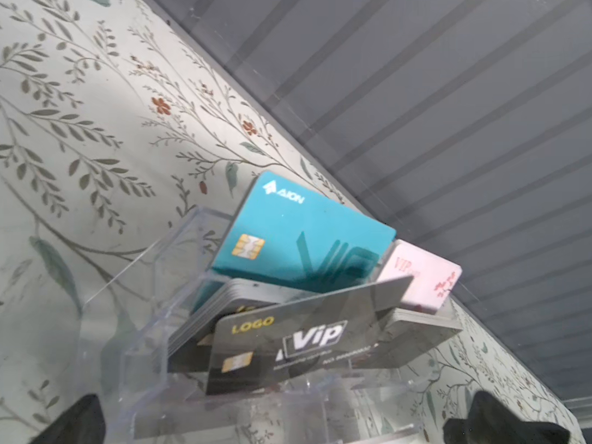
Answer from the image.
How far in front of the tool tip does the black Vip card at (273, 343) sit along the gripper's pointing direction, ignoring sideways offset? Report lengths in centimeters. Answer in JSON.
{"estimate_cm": 4.0}
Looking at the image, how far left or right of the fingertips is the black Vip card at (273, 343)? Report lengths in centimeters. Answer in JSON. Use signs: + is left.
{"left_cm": 0.2}
